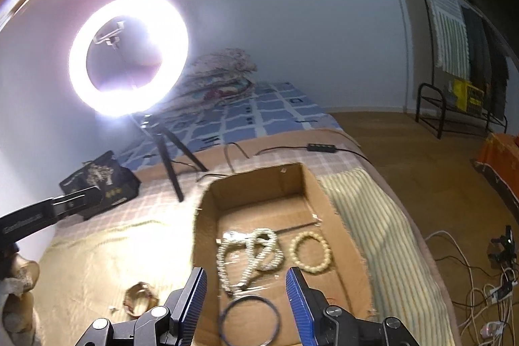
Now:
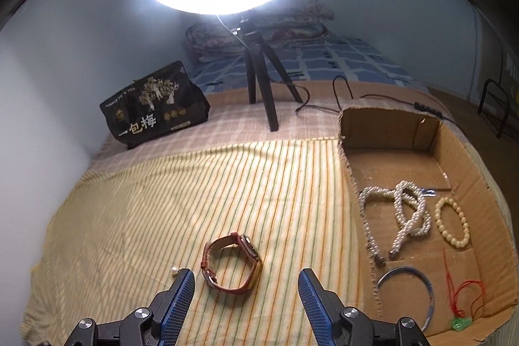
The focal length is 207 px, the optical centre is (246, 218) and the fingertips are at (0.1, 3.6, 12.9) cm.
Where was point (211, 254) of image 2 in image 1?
[129, 296]
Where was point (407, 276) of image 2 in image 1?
[253, 302]
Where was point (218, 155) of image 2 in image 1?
[139, 227]
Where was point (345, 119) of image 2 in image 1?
[213, 190]
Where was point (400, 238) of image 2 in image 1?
[245, 274]
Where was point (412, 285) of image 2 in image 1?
[258, 308]
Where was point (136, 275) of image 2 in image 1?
[91, 314]
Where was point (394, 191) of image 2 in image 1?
[250, 238]
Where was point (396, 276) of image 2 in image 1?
[243, 302]
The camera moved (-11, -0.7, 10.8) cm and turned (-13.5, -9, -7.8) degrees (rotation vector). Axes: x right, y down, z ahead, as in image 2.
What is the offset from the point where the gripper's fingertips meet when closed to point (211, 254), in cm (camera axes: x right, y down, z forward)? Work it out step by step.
In image 1: (129, 296)
Lens distortion: too large to triangulate
Depth ~ 20.5 cm
Right of the camera = (x - centre x) * depth / focal length = (211 - 246) * 20.5 / 207 = -3.5 cm
Down from the camera = (y - centre y) * depth / focal length = (254 - 218) * 20.5 / 207 = 3.6 cm
From the fingertips = (right, down, depth) - fingertips = (-3.5, 3.6, 20.5) - (0.1, 3.6, 12.9) = (-3.6, 0.0, 7.6) cm
Is that point where the fingertips would close? no
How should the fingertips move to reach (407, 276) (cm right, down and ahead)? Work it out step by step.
In image 1: (253, 302)
Lens distortion: too large to triangulate
Depth ~ 14.1 cm
Right of the camera ~ 14.8 cm
Down from the camera ~ 5.3 cm
From the fingertips = (right, down, depth) - fingertips = (14.8, 5.3, 14.1) - (0.1, 3.6, 12.9) = (14.7, 1.7, 1.2) cm
Is that point where the fingertips would close? no
